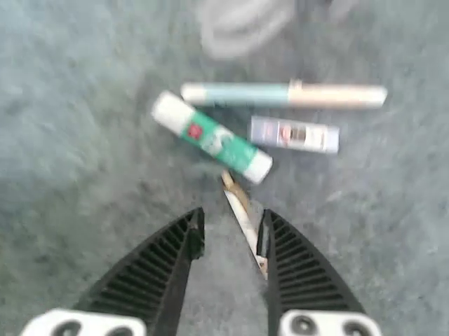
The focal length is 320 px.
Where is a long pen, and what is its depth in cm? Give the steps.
Pixel: (281, 94)
Edge pixels: (180, 91), (386, 96)
Size in pixels = sqrt((386 - 180)**2 + (96 - 91)**2) = 206 px
True size ~ 14.7 cm
Distance from the camera = focal length * true size / size in pixels = 320 * 14.7 / 206 = 22.8 cm
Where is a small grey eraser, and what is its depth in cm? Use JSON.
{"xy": [294, 134], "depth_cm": 20.6}
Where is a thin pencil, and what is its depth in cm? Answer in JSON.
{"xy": [243, 214], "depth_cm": 20.9}
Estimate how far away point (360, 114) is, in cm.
22.6
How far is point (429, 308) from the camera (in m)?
0.22
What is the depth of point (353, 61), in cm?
23.1
